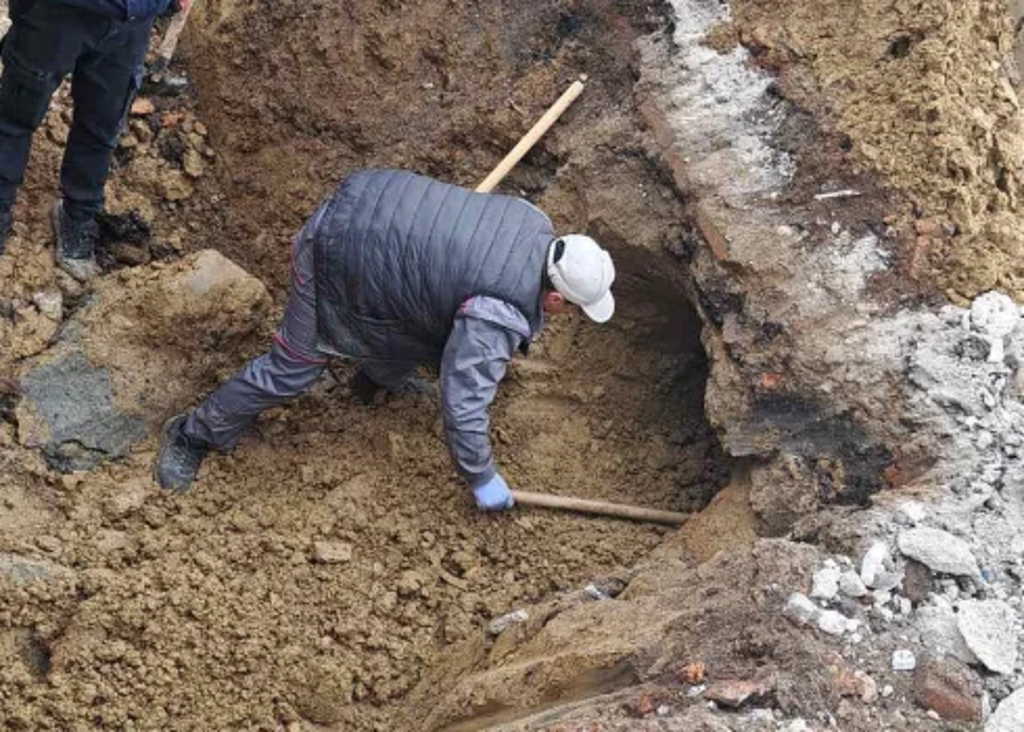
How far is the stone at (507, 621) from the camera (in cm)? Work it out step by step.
Edges: (486, 631), (527, 611)
Real size: about 15.9 cm
Size in the image = sqrt((527 - 486)^2 + (631 - 611)^2) = 46 px
Focal length: about 1130 px
Distance = focal length * real size / size in the image = 1130 * 15.9 / 46 = 390.6 cm
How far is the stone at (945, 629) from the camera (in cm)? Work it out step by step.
Edges: (933, 595), (963, 662)
Real size: about 20.7 cm
Size in the image = sqrt((963 - 933)^2 + (662 - 595)^2) = 73 px
Distance = focal length * real size / size in the image = 1130 * 20.7 / 73 = 320.4 cm
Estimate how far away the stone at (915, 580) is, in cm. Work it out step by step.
Edges: (914, 560), (914, 605)
Real size: about 13.1 cm
Size in the image = 605 - 560 = 45 px
Distance = focal length * real size / size in the image = 1130 * 13.1 / 45 = 329.0 cm
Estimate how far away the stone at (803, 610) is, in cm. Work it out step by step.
Edges: (787, 599), (816, 619)
Real size: about 10.1 cm
Size in the image = sqrt((816 - 787)^2 + (619 - 599)^2) = 35 px
Distance = focal length * real size / size in the image = 1130 * 10.1 / 35 = 326.1 cm
